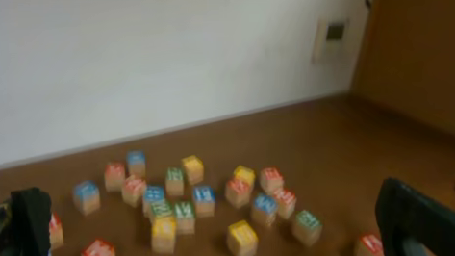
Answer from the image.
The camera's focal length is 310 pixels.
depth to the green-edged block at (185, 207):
490 millimetres
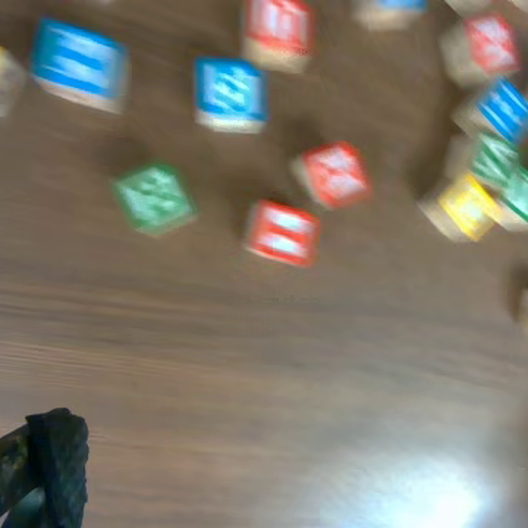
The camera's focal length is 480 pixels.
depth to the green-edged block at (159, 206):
264 millimetres
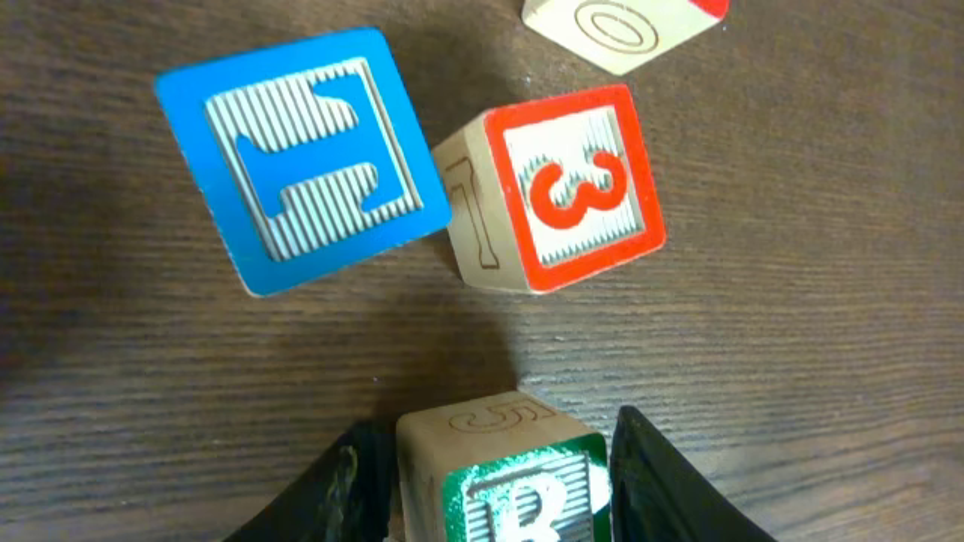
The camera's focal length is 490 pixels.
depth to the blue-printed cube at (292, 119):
66 millimetres
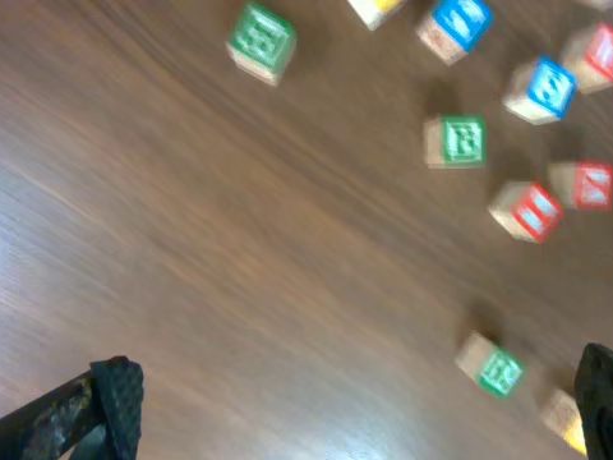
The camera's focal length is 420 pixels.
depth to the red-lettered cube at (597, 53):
290 millimetres
